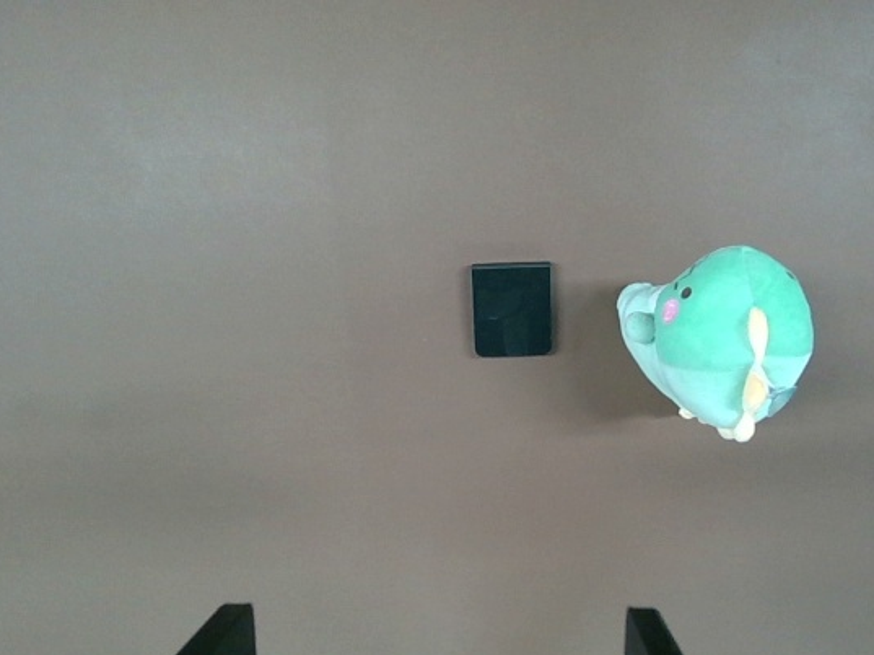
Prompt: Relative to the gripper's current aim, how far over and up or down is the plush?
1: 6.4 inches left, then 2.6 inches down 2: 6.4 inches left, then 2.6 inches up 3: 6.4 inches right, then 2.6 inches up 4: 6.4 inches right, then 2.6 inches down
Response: 3: 6.4 inches right, then 2.6 inches up

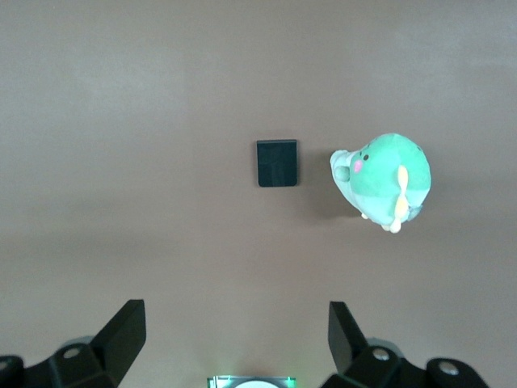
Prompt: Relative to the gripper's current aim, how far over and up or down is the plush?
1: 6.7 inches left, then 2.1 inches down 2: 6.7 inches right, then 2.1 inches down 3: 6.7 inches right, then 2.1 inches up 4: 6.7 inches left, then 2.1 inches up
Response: 3: 6.7 inches right, then 2.1 inches up

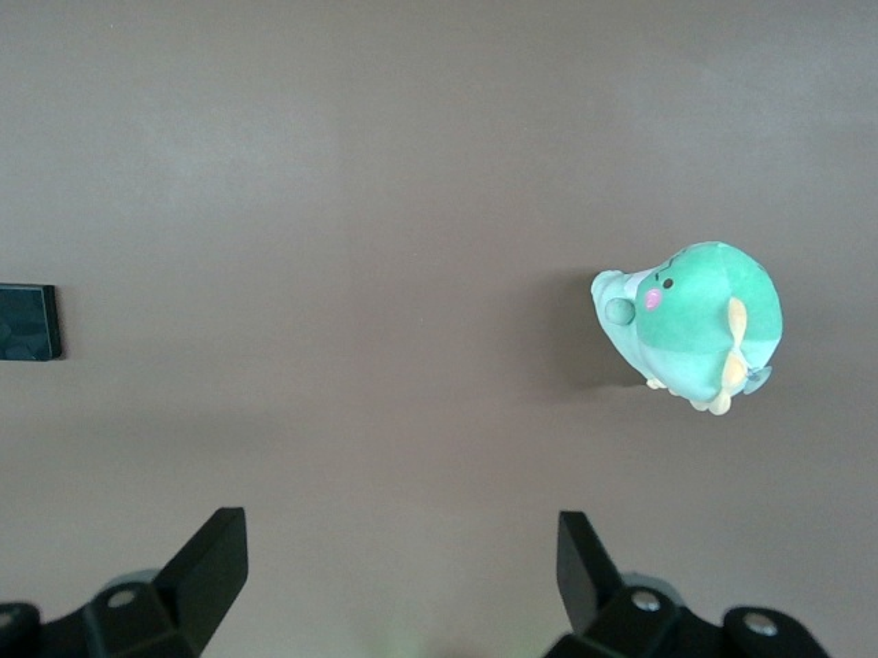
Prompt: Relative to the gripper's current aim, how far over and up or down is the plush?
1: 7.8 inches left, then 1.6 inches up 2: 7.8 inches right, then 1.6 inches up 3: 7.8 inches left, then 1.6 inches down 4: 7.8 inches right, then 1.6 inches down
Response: 2: 7.8 inches right, then 1.6 inches up

